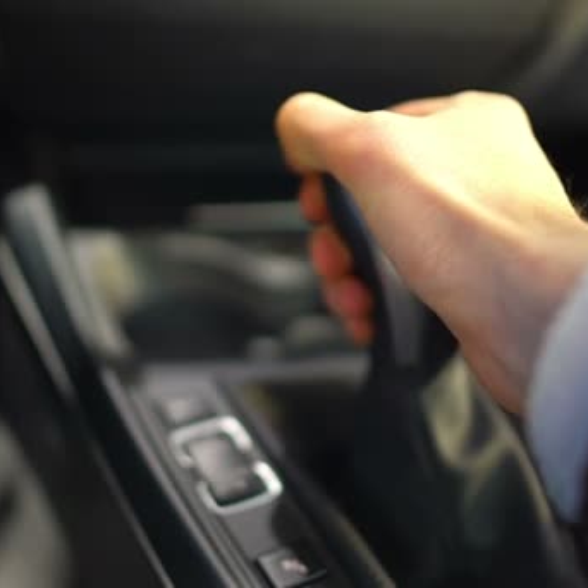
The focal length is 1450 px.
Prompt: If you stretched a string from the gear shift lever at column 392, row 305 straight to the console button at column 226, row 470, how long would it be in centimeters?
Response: 10.0 centimetres.

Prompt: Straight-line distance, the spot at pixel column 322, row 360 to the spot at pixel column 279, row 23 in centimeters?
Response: 16.7 centimetres.

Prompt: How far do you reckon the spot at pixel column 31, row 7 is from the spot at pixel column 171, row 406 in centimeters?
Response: 18.7 centimetres.

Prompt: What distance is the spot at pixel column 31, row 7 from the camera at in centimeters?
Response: 63.7 centimetres.

